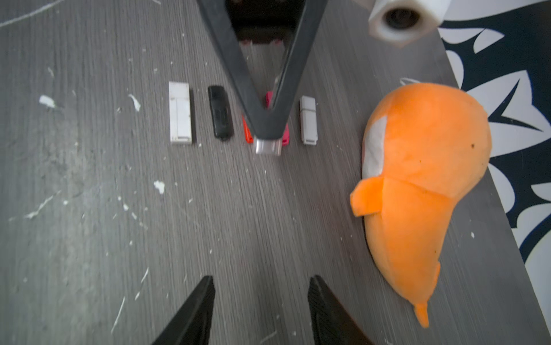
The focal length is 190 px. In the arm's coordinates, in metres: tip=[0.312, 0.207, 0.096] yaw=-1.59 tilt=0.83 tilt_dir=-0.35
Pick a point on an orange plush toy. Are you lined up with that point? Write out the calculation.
Orange plush toy: pixel (427, 139)
Spot straight below the gripper: (234, 264)
Gap right in the image ≈ 0.146 m
Gap up in the image ≈ 0.098 m
Image right, in the arm's axes = (cos(yaw), sin(yaw)) = (cos(-1.59), sin(-1.59)) = (-0.019, -1.000)
Image up, in the arm's axes = (-sin(yaw), cos(yaw)) = (1.000, -0.019)
Move = gap right × image right + gap up × image up = 0.146 × (-0.019, -1.000) + 0.098 × (1.000, -0.019) = (0.095, -0.148) m
Goal = tip + move = (0.312, 0.207) + (0.095, -0.148) = (0.407, 0.059) m
Distance to move = √(0.095² + (-0.148)²) = 0.176 m
Lined up (within 0.02 m)? 0.176 ≥ 0.02, so no
